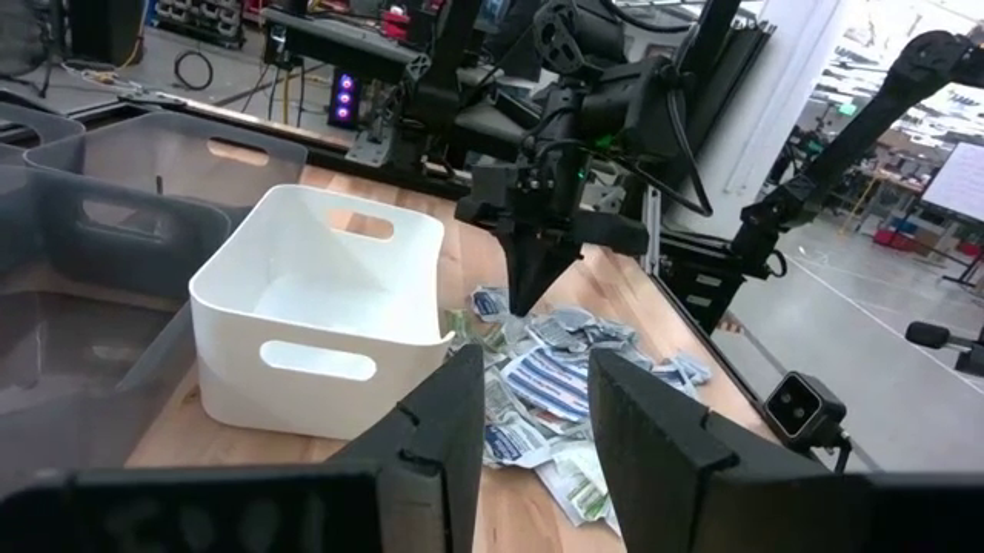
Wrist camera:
From the camera, how far is the dish at (309,309)?
~15.8 inches
Does the dish at (309,309) appear on the left or right relative to the tool tip?
Left
